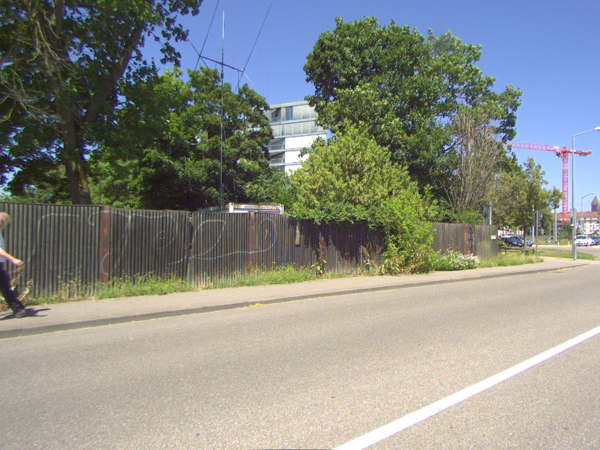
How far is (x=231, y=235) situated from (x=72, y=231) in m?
3.94

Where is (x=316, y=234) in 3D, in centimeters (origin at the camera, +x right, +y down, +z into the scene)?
(57, 33, 1259)

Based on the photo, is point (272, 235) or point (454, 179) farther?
point (454, 179)

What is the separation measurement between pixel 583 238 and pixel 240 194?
170 feet

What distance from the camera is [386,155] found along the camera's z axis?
21.4 metres

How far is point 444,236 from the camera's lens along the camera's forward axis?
17448 millimetres

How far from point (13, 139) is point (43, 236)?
843 centimetres

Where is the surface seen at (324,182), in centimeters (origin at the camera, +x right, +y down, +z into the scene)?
(112, -185, 1671)

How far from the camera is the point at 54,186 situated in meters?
19.4

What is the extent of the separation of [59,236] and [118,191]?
40.7 metres

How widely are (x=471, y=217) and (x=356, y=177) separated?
6.44 meters

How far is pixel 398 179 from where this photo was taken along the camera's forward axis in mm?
18604

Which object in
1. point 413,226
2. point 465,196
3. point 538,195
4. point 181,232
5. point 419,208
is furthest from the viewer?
point 538,195

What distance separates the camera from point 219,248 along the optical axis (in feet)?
34.2

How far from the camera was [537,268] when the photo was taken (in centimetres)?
1733

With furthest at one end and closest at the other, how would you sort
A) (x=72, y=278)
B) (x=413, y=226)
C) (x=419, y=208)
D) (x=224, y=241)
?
(x=419, y=208) > (x=413, y=226) > (x=224, y=241) > (x=72, y=278)

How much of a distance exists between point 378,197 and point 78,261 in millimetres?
12962

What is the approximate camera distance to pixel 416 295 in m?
9.18

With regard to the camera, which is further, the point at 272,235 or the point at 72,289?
the point at 272,235

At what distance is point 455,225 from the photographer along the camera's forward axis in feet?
59.2

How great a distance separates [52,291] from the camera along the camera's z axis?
7.96 m

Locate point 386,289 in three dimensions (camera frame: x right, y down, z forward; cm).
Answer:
(237, 170, 1010)
